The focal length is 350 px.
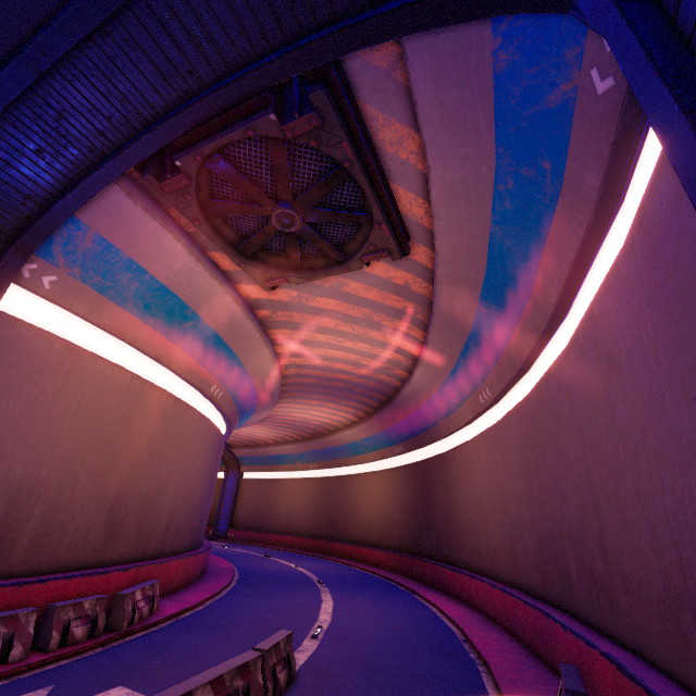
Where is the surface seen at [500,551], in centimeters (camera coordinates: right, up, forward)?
(643, -858, 1465)

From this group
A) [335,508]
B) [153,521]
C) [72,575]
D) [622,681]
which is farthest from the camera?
[335,508]

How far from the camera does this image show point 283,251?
1220 centimetres

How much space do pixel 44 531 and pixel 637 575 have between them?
14.3m

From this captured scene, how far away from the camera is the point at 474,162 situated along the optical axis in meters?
7.74

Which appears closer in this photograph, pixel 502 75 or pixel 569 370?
pixel 502 75

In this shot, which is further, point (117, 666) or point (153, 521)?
point (153, 521)

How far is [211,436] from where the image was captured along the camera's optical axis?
1945cm

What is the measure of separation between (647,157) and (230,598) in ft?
63.3

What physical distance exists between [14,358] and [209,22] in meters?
9.56

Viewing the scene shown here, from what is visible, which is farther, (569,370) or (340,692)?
(569,370)

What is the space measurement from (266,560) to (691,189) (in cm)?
3309

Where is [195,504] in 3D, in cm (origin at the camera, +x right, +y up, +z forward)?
(-786, -802, 1789)

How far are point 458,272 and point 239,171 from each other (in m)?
7.17

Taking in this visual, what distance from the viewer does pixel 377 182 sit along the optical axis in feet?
29.7

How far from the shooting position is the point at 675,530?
16.6 feet

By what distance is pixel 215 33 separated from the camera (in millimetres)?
6766

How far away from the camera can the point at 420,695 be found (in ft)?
24.9

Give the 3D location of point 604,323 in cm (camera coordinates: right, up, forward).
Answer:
(503, 48, 684)

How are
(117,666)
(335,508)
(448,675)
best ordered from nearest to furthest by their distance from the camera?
(117,666)
(448,675)
(335,508)

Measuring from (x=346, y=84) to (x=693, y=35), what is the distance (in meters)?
6.45

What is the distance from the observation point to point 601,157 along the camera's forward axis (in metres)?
5.43

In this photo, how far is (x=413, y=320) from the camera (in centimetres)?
1608
